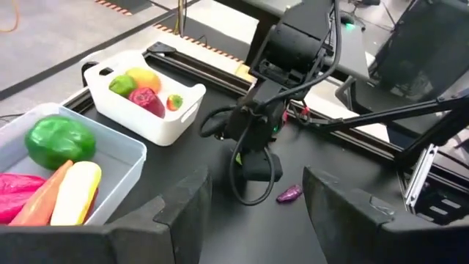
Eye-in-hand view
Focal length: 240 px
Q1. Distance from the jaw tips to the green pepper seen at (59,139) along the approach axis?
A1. 0.216 meters

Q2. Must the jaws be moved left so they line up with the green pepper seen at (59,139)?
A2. Yes

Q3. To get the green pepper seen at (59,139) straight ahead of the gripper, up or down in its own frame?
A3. Down

